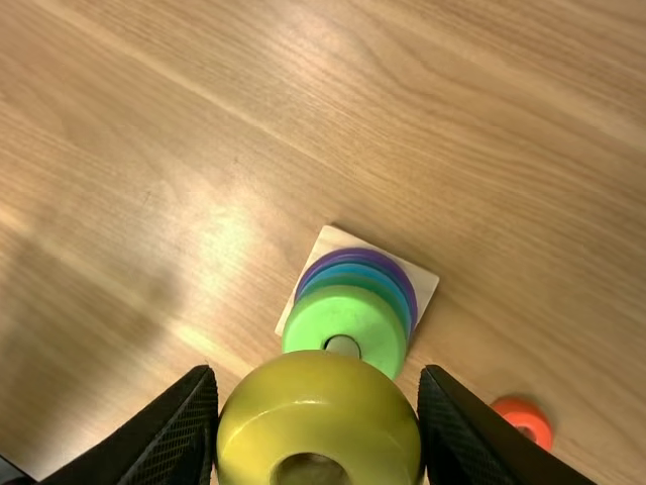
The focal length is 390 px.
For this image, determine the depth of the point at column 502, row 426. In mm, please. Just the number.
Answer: 63
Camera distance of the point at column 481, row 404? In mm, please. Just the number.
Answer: 71
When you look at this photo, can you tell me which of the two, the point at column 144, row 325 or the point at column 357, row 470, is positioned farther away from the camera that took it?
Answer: point at column 144, row 325
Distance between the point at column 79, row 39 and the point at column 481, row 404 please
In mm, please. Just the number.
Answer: 362
